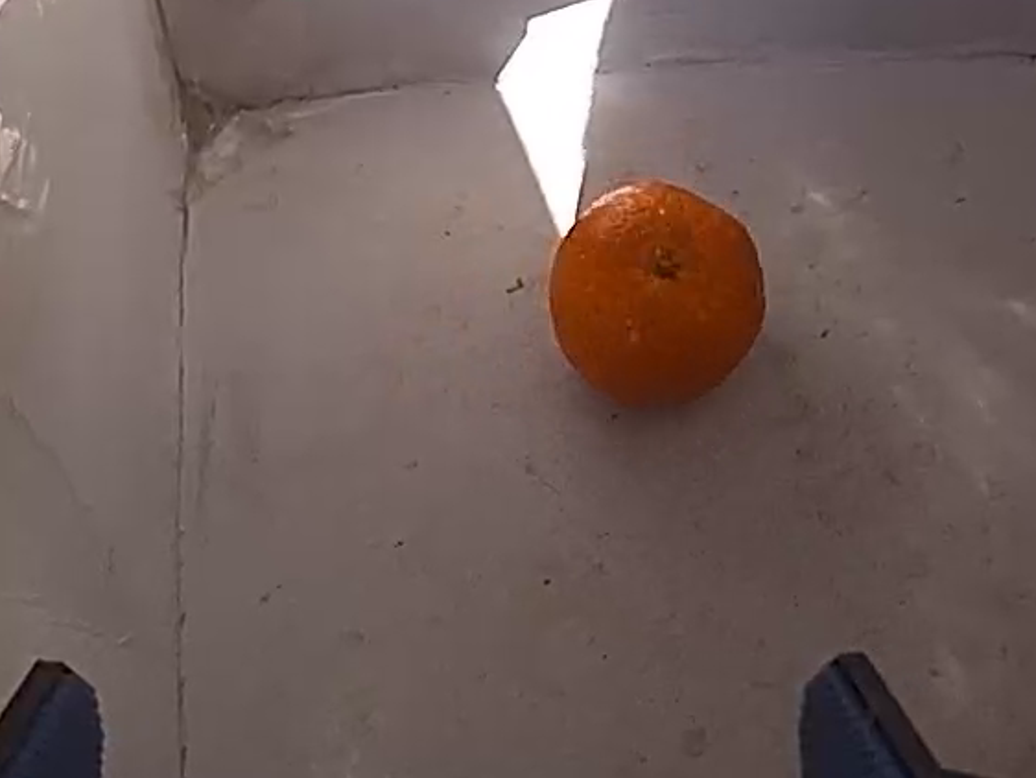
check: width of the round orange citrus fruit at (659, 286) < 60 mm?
Yep.
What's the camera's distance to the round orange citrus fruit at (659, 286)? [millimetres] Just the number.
207
